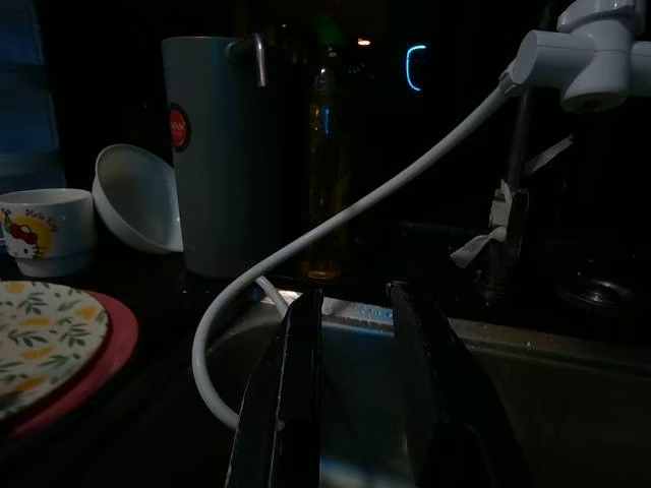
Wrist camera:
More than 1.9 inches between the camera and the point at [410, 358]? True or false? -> true
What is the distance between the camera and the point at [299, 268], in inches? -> about 18.9 inches
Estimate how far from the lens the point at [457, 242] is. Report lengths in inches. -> about 18.8 inches
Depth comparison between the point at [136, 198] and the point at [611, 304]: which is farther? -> the point at [136, 198]
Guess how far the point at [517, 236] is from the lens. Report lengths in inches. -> about 15.1 inches
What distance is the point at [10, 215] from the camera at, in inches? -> about 15.6 inches
